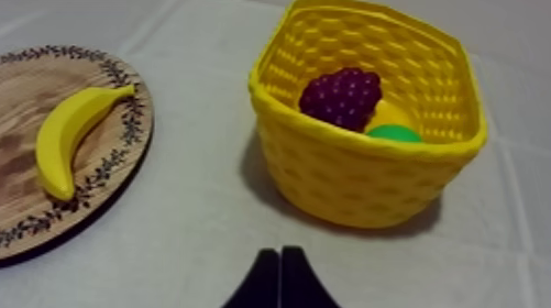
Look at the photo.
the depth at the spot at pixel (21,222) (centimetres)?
28.6 centimetres
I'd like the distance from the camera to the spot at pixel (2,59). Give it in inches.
17.2 inches
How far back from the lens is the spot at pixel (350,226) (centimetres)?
32.4 centimetres
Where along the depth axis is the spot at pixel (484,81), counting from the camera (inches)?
21.3 inches
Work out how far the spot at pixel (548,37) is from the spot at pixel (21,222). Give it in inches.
28.9 inches
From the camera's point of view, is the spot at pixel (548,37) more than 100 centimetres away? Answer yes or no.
no
